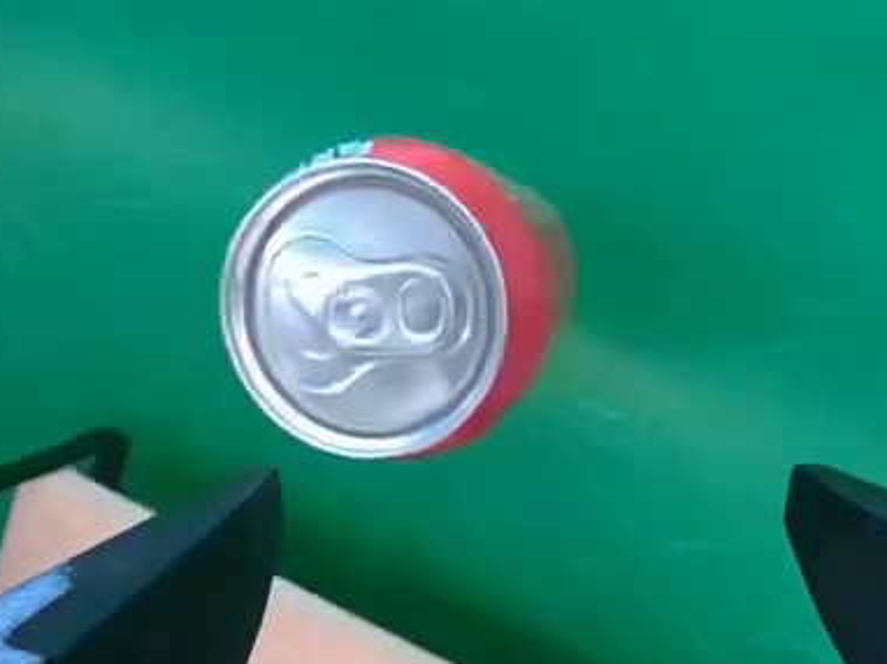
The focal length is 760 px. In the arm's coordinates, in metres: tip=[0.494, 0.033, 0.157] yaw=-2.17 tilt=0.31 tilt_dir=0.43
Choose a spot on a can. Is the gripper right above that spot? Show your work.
Can: at (400, 265)
Spot straight below the gripper: (637, 348)
Offset right in the picture: about -0.038 m
Offset up in the picture: about 0.033 m
Picture right, in the arm's axes = (cos(yaw), sin(yaw)) = (cos(-2.17), sin(-2.17)) = (-0.564, -0.826)
Picture up, in the arm's axes = (-sin(yaw), cos(yaw)) = (0.826, -0.564)
Move = offset right * picture right + offset up * picture up = -0.038 * (-0.564, -0.826) + 0.033 * (0.826, -0.564) = (0.049, 0.013) m
Target = tip + move = (0.494, 0.033) + (0.049, 0.013) = (0.543, 0.046) m
Length of the move = sqrt(0.049^2 + 0.013^2) = 0.051 m
Lined up (within 0.02 m)? 0.051 >= 0.02, so no
